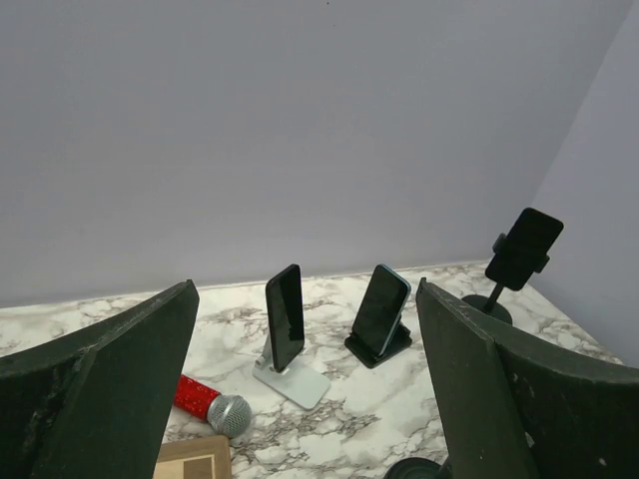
Relative to the camera, pixel (153,192) sits at a depth of 61.6 cm.
The distance separating pixel (420,184) and pixel (256,189) is roughly 34.6 cm.
The distance from the camera to pixel (256,189) is 67.9 cm.
The distance between the lens and pixel (420,184) is 81.0 cm.
The picture puts pixel (256,439) at a depth of 50.7 cm.
A string stretched from pixel (153,192) to pixel (48,422) would measure 59.9 cm.
The range from the camera to pixel (48,422) is 7.0 cm.
